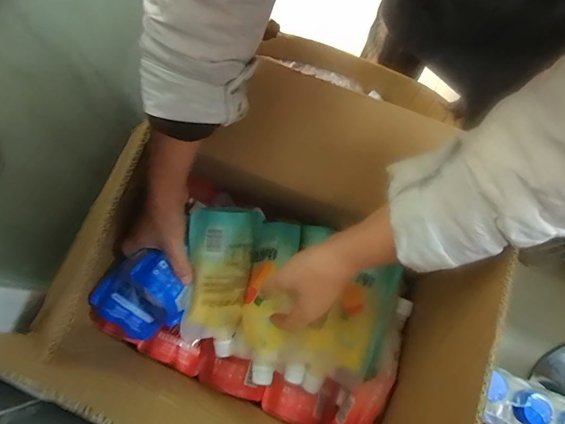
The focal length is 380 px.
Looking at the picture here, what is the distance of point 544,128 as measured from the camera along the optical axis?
0.772 ft

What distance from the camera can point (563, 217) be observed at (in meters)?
0.246

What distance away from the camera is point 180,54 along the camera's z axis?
32.0 centimetres

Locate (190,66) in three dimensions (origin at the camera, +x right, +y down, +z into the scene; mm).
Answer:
(-79, -125, 328)

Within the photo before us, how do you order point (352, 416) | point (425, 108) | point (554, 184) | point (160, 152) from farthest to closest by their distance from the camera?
point (425, 108), point (352, 416), point (160, 152), point (554, 184)

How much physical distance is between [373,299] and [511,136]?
0.959 ft

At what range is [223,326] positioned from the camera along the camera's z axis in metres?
0.500

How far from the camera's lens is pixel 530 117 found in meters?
0.243

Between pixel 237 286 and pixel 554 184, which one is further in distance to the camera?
pixel 237 286

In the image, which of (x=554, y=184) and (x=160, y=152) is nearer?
(x=554, y=184)

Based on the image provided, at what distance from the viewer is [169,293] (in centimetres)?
46.3

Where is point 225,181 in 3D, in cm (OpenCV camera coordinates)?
(-7.9, -4.2, 53.2)

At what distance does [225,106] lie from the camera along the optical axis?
1.153 feet

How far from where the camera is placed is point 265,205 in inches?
21.99

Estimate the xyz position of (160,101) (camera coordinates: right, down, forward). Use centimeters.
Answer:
(-10.7, -9.7, 33.6)

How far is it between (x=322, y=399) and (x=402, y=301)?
0.545 ft

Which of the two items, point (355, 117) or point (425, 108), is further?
point (425, 108)

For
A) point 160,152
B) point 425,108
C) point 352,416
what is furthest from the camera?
point 425,108

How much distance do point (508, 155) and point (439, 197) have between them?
52 millimetres

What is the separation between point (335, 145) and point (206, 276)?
8.67 inches

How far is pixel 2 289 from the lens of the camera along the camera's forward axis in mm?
352

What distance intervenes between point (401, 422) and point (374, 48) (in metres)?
0.638

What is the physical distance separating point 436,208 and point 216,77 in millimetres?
215
